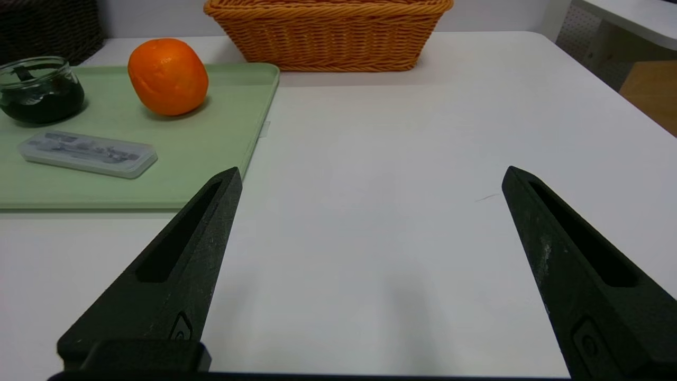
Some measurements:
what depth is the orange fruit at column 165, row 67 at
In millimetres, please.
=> 328 millimetres
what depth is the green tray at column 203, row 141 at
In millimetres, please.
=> 335 millimetres
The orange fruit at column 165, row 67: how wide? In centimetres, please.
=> 7.0 centimetres
